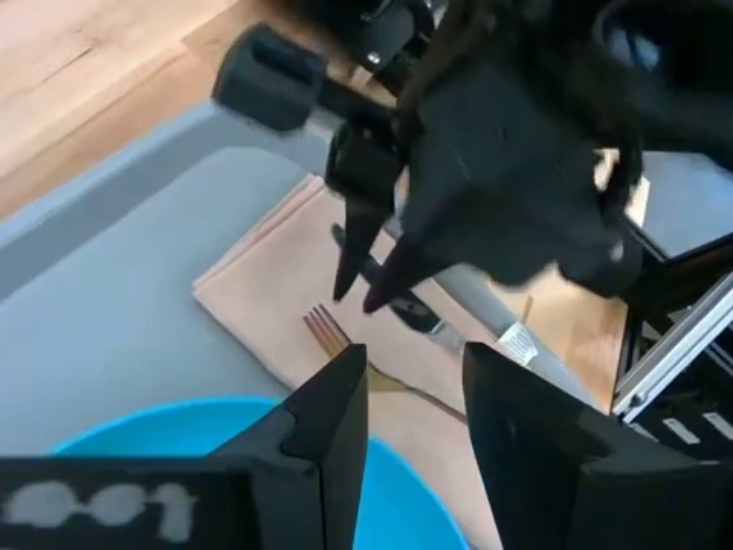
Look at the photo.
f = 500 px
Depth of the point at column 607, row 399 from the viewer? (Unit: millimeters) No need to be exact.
387 mm
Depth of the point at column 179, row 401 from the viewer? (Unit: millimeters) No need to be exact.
237 mm
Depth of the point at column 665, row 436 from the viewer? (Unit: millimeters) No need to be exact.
533 mm
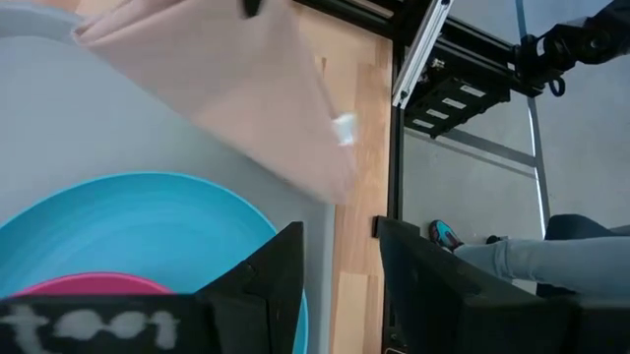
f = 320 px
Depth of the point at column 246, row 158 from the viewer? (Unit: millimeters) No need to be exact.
329 mm
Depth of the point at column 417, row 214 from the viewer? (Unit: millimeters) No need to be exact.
1418 mm
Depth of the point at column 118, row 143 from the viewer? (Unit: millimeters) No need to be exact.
290 mm
